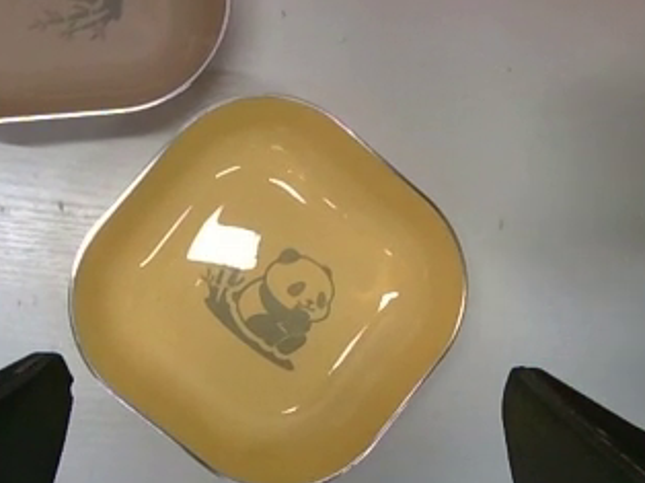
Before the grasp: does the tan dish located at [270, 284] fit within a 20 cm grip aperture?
Yes
